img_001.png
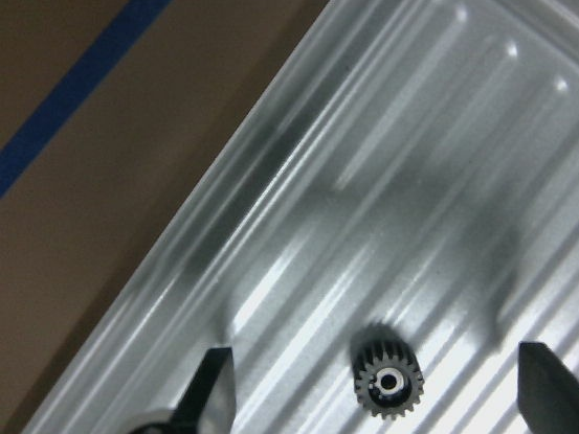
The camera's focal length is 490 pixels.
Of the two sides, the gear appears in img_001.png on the right.
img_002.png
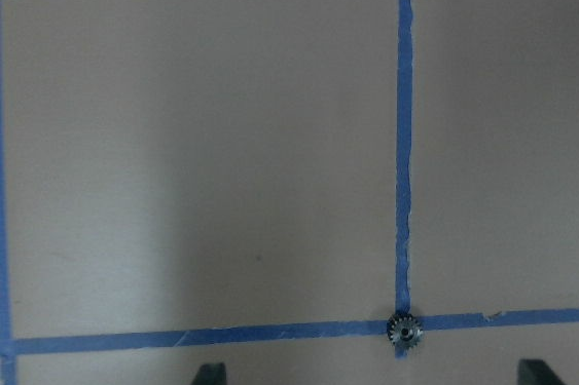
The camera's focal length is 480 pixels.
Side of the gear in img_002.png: right.
